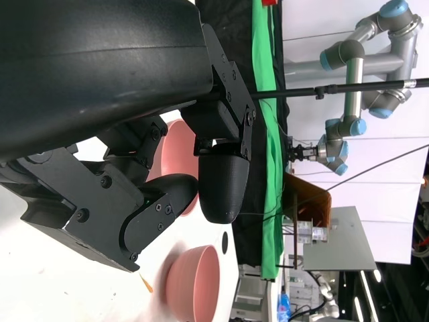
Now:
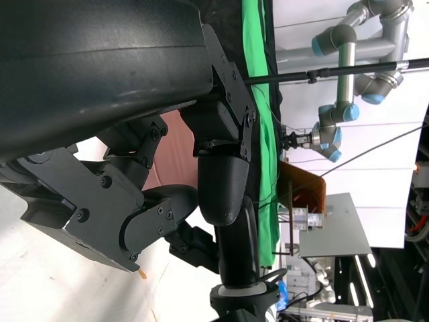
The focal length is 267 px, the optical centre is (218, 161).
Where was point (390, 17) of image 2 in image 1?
[399, 33]
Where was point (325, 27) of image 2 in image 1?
[333, 42]
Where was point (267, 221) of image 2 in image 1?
[272, 234]
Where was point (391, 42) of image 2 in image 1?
[399, 58]
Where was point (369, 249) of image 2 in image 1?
[374, 264]
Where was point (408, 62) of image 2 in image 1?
[415, 80]
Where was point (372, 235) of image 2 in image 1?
[377, 249]
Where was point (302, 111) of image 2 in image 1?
[309, 123]
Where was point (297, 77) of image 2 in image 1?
[305, 93]
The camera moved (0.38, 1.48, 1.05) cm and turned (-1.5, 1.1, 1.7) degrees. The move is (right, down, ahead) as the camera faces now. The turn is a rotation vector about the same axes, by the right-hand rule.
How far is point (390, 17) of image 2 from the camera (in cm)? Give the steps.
Same point in image 1: (399, 33)
Lens distortion: small
Without the rotation = (399, 33) rotated by (1.5, -1.1, -1.7) degrees = (390, 21)
Disparity in y = 21 − 17 = 4 px, too small to triangulate
Estimated depth ≈ 135.3 cm
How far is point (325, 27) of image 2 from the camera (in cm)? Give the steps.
Same point in image 1: (333, 42)
Lens distortion: small
Without the rotation = (333, 42) rotated by (1.5, -1.1, -1.7) degrees = (325, 31)
Disparity in y = 31 − 27 = 4 px, too small to triangulate
Estimated depth ≈ 165.1 cm
